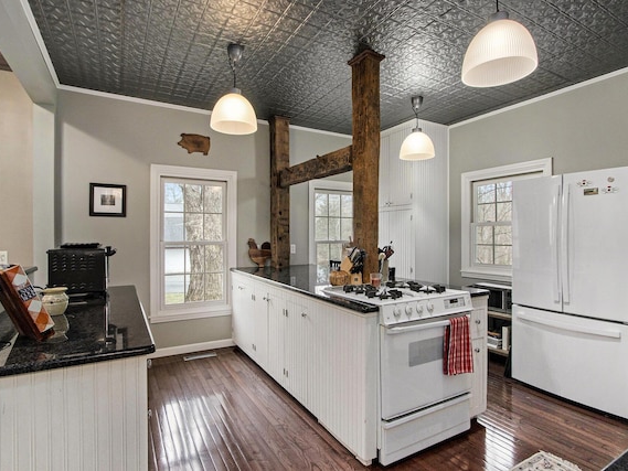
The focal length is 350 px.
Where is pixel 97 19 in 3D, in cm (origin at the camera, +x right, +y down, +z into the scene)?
(-144, -144, 229)

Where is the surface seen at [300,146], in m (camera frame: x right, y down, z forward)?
(-0.18, -1.19, 4.62)

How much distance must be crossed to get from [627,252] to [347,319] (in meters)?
2.09

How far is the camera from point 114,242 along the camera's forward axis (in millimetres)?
3549

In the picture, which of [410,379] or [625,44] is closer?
[410,379]

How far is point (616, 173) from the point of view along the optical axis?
2.55 m

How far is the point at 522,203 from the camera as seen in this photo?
10.3ft

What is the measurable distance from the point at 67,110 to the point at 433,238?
13.8ft

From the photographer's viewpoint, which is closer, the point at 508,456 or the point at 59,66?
the point at 508,456

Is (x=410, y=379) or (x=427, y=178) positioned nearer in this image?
(x=410, y=379)

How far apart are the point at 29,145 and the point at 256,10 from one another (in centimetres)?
257

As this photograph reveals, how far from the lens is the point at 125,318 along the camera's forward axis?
1.79 meters

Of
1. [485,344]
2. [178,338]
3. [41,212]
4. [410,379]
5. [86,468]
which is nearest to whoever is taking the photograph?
[86,468]

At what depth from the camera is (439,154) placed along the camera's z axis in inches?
176

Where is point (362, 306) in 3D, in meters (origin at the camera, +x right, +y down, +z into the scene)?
(0.28, 0.41, 2.01)

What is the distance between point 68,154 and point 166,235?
1.18m

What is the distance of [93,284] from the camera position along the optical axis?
237cm

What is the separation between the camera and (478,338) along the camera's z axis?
250cm

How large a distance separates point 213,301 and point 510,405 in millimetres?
3107

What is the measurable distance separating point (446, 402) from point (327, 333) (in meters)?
0.88

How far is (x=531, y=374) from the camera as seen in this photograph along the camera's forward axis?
3075 millimetres

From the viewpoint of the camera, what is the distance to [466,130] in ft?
14.2

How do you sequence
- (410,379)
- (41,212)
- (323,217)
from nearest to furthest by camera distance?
(410,379)
(41,212)
(323,217)
